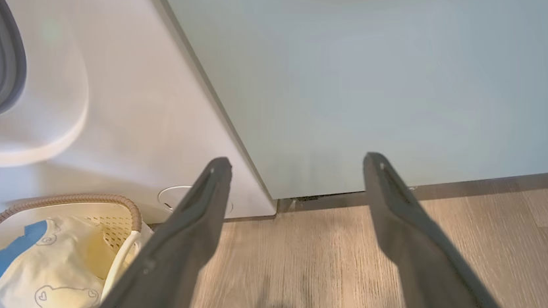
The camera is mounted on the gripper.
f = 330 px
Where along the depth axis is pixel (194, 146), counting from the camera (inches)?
15.4 inches.
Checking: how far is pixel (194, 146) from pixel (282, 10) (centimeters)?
20.9 centimeters.
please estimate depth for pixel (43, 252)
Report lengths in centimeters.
37.3 centimeters.
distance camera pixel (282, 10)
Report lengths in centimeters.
23.8 centimeters.
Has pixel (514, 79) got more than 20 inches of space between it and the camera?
No.
